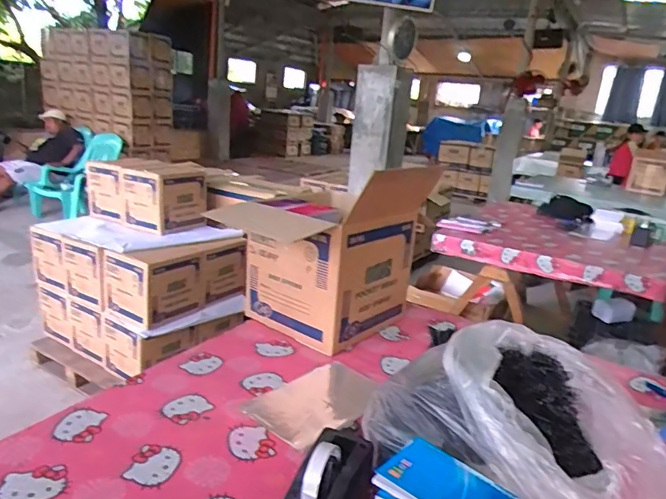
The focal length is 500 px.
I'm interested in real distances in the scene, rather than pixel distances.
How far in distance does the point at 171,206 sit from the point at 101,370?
2.998ft

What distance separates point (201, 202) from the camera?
286.0cm

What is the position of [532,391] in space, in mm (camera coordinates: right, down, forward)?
(281, 200, 702)

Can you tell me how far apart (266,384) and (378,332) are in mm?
370

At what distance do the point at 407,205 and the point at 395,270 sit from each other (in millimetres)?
178

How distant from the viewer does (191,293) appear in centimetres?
241.7

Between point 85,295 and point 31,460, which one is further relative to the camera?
point 85,295

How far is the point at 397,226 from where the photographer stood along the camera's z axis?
1.189m

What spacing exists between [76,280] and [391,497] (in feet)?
8.468

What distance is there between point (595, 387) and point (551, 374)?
99 mm

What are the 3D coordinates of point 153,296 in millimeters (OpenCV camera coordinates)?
(-820, 217, 2280)

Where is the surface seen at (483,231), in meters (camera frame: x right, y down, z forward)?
(0.769, -0.090, 2.541)

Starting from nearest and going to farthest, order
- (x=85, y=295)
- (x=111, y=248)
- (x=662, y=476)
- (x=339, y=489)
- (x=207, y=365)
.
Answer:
(x=339, y=489) < (x=662, y=476) < (x=207, y=365) < (x=111, y=248) < (x=85, y=295)

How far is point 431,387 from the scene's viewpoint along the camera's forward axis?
26.76 inches

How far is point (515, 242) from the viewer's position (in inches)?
93.17

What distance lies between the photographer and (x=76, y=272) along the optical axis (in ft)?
8.728

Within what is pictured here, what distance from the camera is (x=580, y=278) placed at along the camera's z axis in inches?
82.84

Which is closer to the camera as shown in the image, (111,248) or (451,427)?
(451,427)

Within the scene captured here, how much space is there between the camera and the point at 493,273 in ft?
7.715

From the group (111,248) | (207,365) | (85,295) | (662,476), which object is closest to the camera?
(662,476)

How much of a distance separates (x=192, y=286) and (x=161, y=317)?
202mm

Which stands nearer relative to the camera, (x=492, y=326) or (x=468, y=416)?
(x=468, y=416)

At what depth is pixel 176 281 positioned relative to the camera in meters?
2.331
